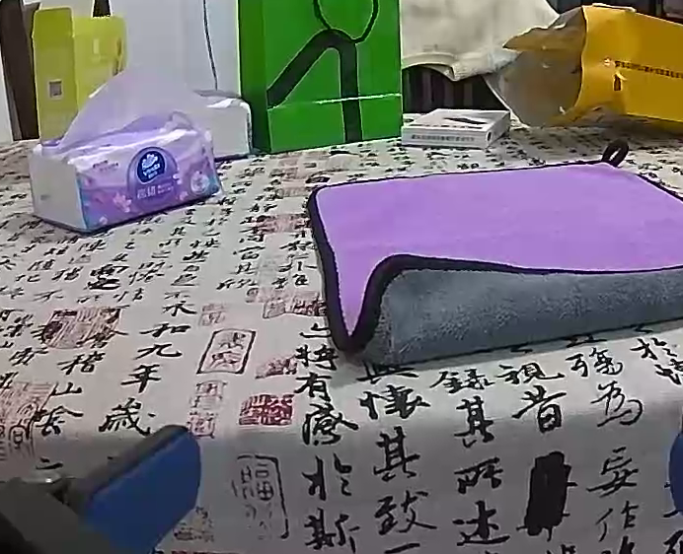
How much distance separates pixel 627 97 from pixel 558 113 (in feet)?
0.25

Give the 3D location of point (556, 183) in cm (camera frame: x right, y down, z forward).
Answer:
(18.1, -7.9, 60.5)

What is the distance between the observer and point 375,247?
475 mm

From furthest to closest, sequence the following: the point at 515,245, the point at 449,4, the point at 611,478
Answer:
the point at 449,4 → the point at 515,245 → the point at 611,478

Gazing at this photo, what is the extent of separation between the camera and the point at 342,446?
0.29 meters

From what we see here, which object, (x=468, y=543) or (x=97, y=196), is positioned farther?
(x=97, y=196)

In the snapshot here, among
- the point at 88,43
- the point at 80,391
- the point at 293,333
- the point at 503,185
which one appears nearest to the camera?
the point at 80,391

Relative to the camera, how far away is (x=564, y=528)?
30.3cm

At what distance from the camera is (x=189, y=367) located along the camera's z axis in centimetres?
34.7

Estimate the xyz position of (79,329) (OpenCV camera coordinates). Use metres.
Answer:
(-0.147, 0.030, 0.393)

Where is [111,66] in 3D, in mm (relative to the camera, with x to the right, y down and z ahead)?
(-283, -249, 838)

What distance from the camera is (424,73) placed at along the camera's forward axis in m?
1.72

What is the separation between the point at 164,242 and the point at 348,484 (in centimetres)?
28.9

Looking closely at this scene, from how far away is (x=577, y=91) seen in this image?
27.53 inches

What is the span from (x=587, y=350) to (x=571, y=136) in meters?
0.57

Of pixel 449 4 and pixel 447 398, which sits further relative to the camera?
pixel 449 4

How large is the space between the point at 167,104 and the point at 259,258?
7.69 inches

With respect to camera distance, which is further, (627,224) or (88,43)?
(88,43)

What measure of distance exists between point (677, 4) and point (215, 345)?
336.0cm

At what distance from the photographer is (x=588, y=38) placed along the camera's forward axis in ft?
2.22

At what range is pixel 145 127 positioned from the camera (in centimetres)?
59.4

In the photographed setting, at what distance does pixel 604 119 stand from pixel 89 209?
63.2 cm

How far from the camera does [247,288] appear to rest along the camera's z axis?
435mm
